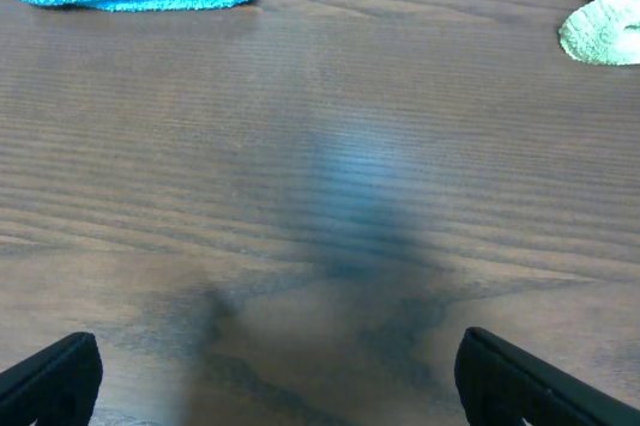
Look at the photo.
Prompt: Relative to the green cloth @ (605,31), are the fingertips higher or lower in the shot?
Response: lower

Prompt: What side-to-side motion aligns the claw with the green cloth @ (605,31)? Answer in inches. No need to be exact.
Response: right by 8

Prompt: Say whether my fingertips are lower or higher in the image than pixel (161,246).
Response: lower

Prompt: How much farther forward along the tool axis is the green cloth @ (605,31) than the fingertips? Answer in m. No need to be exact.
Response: 0.19

